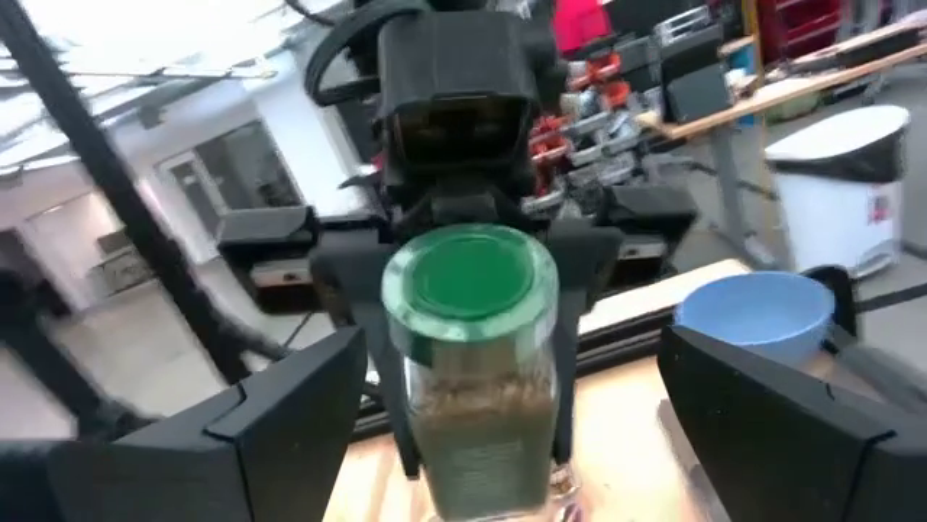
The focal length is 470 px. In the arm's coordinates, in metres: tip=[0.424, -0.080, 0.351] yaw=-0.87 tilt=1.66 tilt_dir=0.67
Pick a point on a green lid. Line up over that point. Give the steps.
Green lid: pixel (470, 279)
Where the gripper would land: (510, 343)
Error right in the picture ≈ -0.005 m
Error up in the picture ≈ 0.013 m
Picture right, in the arm's axes = (cos(yaw), sin(yaw)) = (cos(-0.87), sin(-0.87)) = (0.645, -0.764)
Picture up, in the arm's axes = (-sin(yaw), cos(yaw)) = (0.764, 0.645)
Move = error right × picture right + error up × picture up = -0.005 × (0.645, -0.764) + 0.013 × (0.764, 0.645) = (0.007, 0.012) m
Goal = tip + move = (0.424, -0.080) + (0.007, 0.012) = (0.431, -0.068) m
Length of the move = √(0.007² + 0.012²) = 0.014 m
Lined up to begin with (within 0.02 m)? 0.014 < 0.02, so yes
